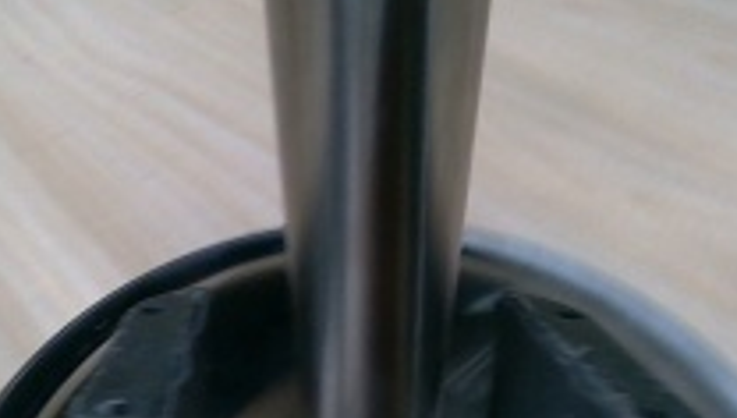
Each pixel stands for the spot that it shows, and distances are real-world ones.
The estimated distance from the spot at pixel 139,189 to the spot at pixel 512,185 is 3.6 inches.
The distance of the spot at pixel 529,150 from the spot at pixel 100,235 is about 4.3 inches.
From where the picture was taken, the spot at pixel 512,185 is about 7.6 inches away.
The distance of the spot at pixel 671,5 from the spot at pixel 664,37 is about 0.8 inches.
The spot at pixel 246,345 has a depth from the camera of 5.2 inches.
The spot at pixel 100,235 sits 7.0 inches from the camera.
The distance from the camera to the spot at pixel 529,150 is 8.1 inches.
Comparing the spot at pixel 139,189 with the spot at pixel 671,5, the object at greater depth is the spot at pixel 671,5.
